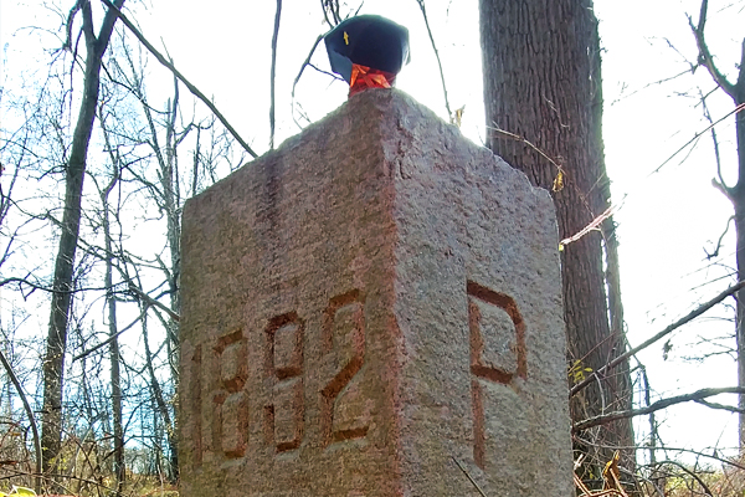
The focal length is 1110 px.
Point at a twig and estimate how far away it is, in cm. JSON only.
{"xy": [698, 136], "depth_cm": 138.0}
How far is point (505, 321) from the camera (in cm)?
122.0
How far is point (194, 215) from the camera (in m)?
1.383
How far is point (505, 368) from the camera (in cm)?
120.6
